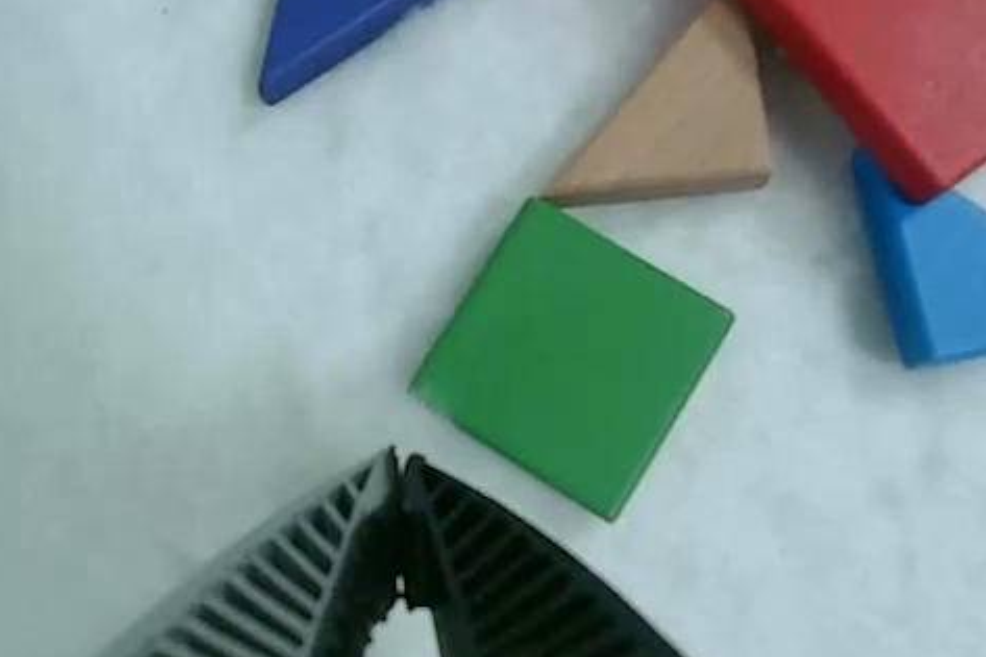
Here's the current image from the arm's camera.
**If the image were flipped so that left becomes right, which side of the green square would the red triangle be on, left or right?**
Left.

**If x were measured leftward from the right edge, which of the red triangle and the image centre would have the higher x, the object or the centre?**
The centre.

